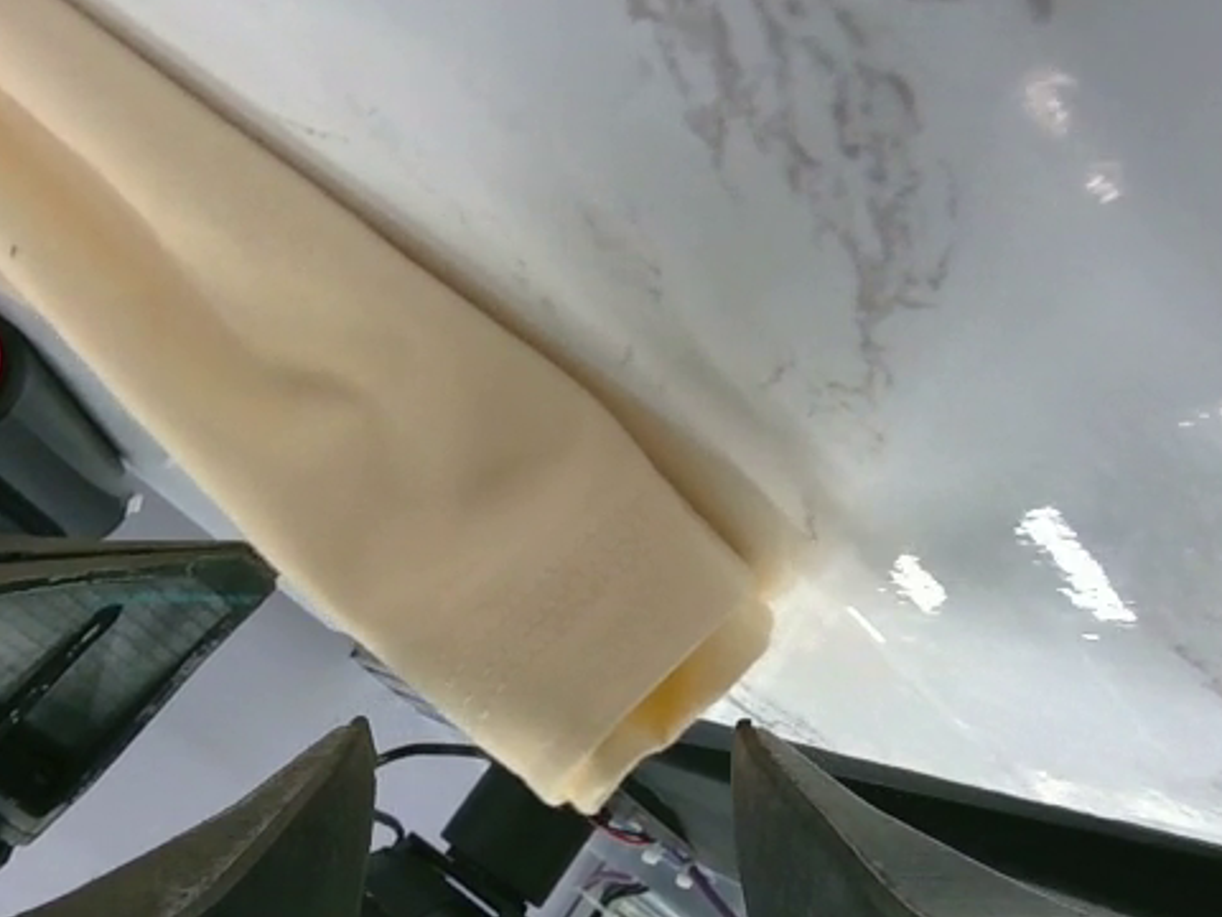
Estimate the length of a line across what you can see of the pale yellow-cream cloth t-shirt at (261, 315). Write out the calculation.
True span ≈ 4.8 cm
Opposite edges: (157, 440), (349, 211)
Span in the image = √((349 − 157)² + (440 − 211)²) = 299 px
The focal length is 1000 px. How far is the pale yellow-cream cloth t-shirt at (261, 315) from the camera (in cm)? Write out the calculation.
Distance = focal length × true span / span in the image = 1000 × 4.8 / 299 = 16.1 cm
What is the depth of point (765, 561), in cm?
16.9
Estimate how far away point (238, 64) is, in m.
0.138
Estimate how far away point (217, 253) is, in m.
0.156
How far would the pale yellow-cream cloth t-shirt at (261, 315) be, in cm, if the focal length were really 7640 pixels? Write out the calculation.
Distance = focal length × true span / span in the image = 7640 × 4.8 / 299 = 122.6 cm
